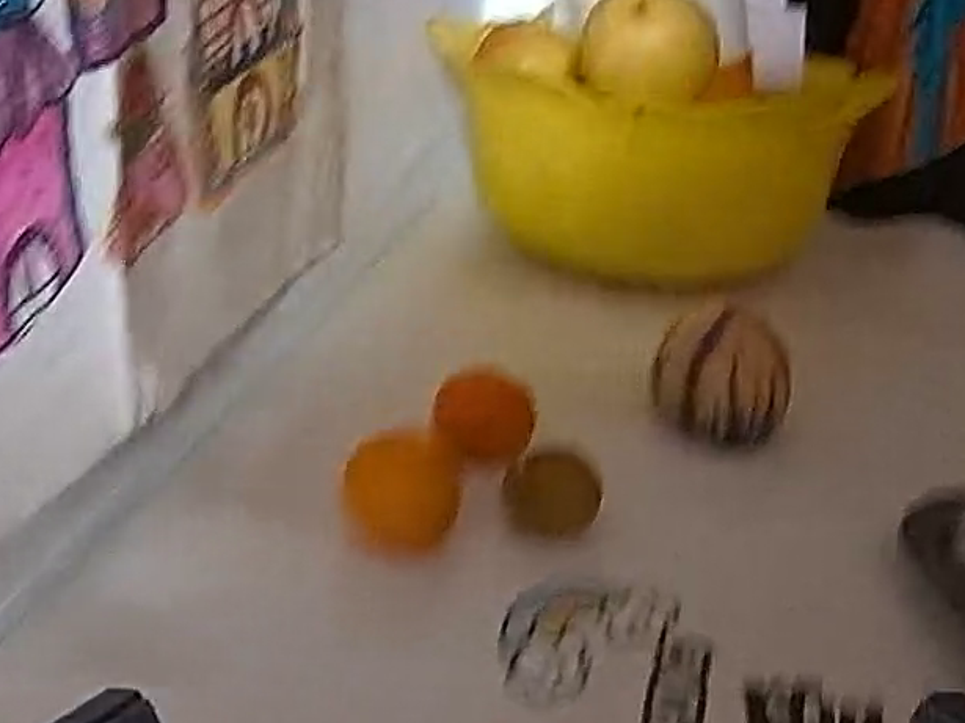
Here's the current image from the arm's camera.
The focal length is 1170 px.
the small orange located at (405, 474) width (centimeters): 3.3
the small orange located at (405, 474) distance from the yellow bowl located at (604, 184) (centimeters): 20.2
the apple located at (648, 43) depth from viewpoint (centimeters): 42.4
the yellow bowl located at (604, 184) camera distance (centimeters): 47.4
